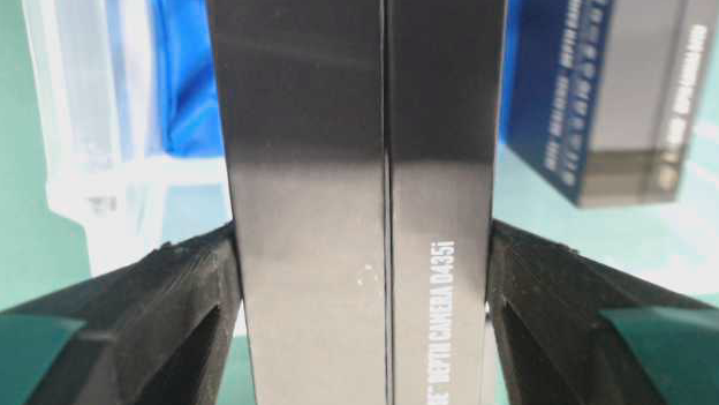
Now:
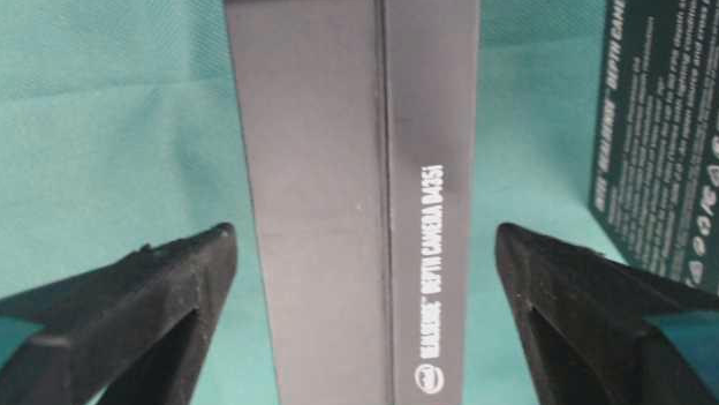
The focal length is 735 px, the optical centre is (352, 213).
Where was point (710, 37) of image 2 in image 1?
hidden
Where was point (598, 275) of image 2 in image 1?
on the gripper
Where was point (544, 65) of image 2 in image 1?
hidden
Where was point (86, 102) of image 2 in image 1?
hidden
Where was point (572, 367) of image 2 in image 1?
on the gripper
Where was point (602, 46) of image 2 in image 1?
hidden
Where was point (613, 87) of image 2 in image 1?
hidden
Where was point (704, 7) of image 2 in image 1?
hidden
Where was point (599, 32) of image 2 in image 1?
hidden
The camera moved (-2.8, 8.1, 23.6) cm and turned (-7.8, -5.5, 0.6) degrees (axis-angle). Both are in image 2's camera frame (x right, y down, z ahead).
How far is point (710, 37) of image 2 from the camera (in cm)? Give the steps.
In image 1: hidden, so can't triangulate
Depth: about 19.0 cm
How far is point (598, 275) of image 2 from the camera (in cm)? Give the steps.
In image 1: it moves with the camera, so can't triangulate
Depth: about 12.4 cm
